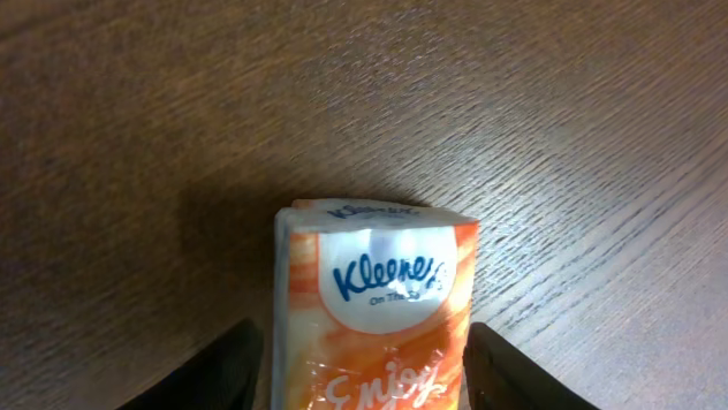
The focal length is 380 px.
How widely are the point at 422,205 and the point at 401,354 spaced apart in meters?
0.047

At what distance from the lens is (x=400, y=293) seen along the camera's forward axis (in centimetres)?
8.9

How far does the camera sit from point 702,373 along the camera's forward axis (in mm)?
201

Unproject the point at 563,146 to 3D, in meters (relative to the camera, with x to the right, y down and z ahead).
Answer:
(0.073, -0.021, 0.137)

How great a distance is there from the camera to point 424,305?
3.63 inches

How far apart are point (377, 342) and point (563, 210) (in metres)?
0.096

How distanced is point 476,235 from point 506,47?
0.066 metres

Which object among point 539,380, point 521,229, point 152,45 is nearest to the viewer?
point 539,380

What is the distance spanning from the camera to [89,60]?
0.273 feet

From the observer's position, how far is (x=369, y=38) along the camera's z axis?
105mm

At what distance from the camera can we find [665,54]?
0.147 m

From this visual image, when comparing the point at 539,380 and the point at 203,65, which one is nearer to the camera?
the point at 539,380

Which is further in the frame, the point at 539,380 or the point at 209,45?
the point at 209,45

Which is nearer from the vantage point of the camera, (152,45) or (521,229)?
(152,45)

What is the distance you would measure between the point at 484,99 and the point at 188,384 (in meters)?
0.111

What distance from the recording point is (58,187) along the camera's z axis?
85mm

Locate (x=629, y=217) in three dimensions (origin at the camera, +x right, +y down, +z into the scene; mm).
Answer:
(112, 5, 158)

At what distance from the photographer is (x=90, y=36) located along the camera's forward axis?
82 mm

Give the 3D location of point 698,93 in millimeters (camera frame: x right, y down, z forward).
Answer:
(142, -47, 159)

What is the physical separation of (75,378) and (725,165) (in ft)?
0.861

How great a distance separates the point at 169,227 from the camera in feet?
0.313

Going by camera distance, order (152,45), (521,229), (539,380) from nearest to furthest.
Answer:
(539,380)
(152,45)
(521,229)

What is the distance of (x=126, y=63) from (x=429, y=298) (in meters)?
0.091
